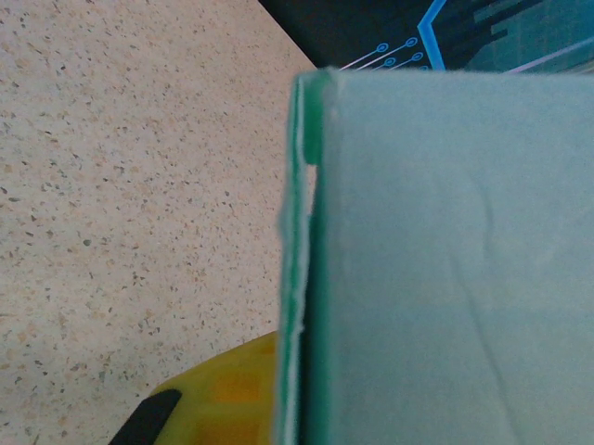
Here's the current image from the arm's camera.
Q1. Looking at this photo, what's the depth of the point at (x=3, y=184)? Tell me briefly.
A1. Somewhere near 5.4 in.

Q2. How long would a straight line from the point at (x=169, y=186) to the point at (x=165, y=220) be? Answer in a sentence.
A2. That's roughly 0.8 in.

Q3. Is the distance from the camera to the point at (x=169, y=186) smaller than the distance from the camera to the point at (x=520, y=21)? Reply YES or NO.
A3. YES

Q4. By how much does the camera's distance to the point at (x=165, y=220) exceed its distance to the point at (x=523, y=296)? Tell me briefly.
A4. About 5.7 in.

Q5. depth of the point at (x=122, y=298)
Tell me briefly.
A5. Close to 6.6 in.

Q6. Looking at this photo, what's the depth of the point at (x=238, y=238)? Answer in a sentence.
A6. That's 10.0 in.

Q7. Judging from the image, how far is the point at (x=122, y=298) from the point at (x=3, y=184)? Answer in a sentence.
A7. My estimate is 2.6 in.

